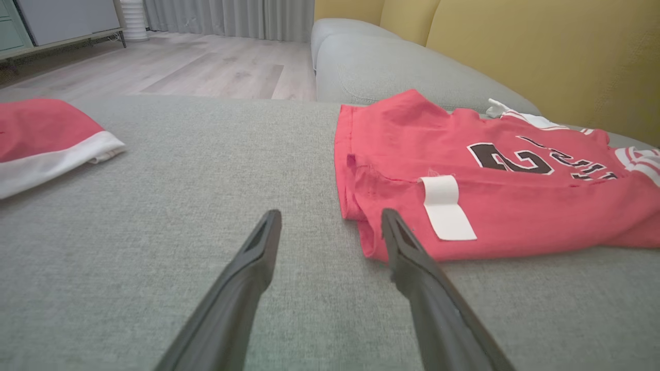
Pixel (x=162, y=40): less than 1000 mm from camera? Nope.
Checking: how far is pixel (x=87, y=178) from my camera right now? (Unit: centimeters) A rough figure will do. 19 cm.
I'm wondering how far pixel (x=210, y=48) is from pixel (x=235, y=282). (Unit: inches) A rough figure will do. 120 in.
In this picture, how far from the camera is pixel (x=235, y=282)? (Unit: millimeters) 70 mm.
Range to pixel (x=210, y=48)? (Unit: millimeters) 2453 mm.
